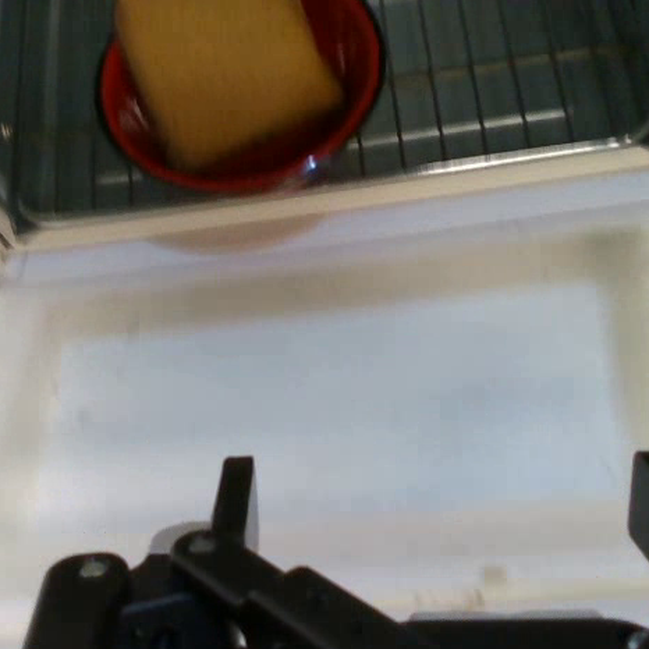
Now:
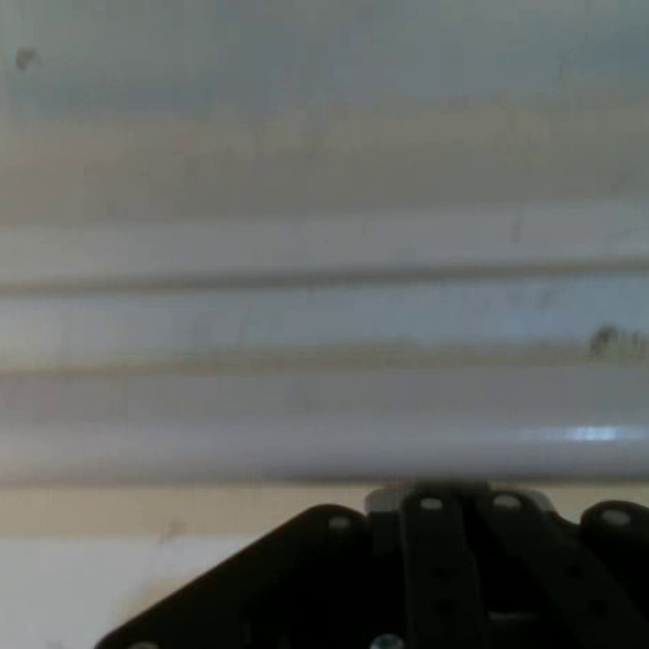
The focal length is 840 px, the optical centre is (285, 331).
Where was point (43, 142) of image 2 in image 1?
[99, 476]
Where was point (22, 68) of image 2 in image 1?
[84, 428]
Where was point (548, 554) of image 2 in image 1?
on the gripper
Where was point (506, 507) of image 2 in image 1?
on the gripper
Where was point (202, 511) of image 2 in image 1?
out of view
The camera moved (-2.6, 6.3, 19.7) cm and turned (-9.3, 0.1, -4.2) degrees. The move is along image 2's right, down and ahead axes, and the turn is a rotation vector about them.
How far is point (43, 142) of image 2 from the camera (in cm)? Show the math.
Same point in image 1: (99, 476)
Lens distortion: small
Without the rotation = (99, 476) rotated by (9.3, -0.1, 4.2) degrees = (95, 325)
Disparity in y = 325 − 142 = 183 px
Pixels from centre = 325 − 331 = -6 px
Depth = (focal length × move down − pixels from centre × move ahead) ÷ disparity = (840 × 6.3 − (-6) × 19.7) ÷ 183 = (5292 − (-118.2)) ÷ 183 = 5410.2 ÷ 183 = 29.6 cm
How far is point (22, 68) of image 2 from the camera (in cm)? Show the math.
Same point in image 1: (84, 428)
Lens distortion: small
Without the rotation = (84, 428) rotated by (9.3, -0.1, 4.2) degrees = (82, 276)
Disparity in y = 276 − 68 = 208 px
Pixels from centre = 276 − 331 = -55 px
Depth = (focal length × move down − pixels from centre × move ahead) ÷ disparity = (840 × 6.3 − (-55) × 19.7) ÷ 208 = (5292 − (-1083.5)) ÷ 208 = 6375.5 ÷ 208 = 30.7 cm
